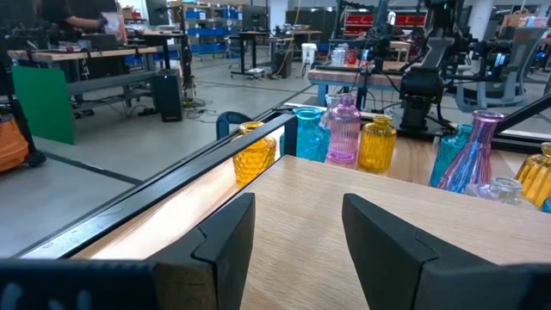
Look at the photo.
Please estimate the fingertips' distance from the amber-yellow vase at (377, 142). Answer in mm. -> 433 millimetres.
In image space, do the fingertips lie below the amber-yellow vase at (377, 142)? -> Yes.
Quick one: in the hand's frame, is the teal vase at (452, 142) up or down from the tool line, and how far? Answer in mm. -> Down 71 millimetres.
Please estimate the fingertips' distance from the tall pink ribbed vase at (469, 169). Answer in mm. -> 364 millimetres.
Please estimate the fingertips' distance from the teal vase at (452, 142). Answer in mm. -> 423 millimetres.
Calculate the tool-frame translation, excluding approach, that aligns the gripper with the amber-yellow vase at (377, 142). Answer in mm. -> Right 170 millimetres, down 92 millimetres.
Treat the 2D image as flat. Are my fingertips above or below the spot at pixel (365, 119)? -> Below.
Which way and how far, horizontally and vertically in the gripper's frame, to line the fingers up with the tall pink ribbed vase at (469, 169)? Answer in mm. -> Right 249 millimetres, down 87 millimetres.
